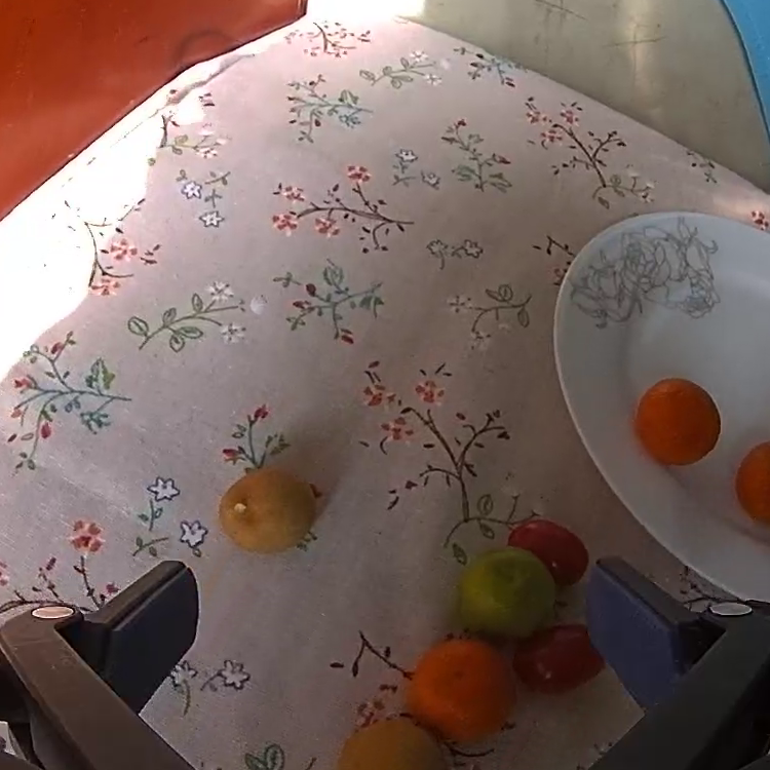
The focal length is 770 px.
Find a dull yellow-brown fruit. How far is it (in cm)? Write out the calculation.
Pixel: (269, 510)
Opposite edges: (222, 496), (310, 525)
Size in the image = sqrt((310 - 222)^2 + (525 - 496)^2) = 93 px
True size: about 2.8 cm
Distance from the camera = focal length * true size / size in the image = 770 * 2.8 / 93 = 23.2 cm
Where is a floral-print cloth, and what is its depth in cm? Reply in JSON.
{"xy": [309, 265], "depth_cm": 30.7}
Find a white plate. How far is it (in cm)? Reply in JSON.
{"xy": [714, 302], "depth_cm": 32.9}
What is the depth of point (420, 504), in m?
0.252
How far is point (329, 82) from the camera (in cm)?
38.1
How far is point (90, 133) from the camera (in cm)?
32.5
